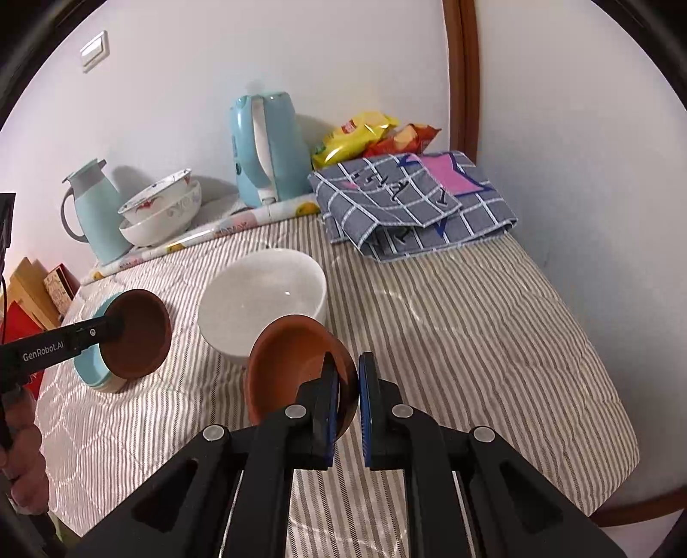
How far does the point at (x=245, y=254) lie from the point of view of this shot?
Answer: 36.5cm.
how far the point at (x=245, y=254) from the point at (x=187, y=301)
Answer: 11.0cm.
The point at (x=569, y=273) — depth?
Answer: 33.5cm.
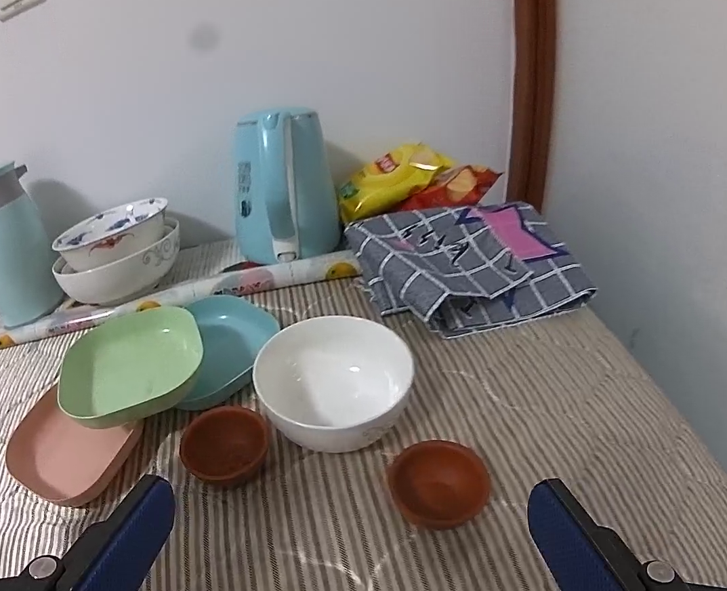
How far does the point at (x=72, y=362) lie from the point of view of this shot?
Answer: 32.7cm.
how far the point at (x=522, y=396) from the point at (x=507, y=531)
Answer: 13.9cm.
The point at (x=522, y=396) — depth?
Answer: 35.8cm.
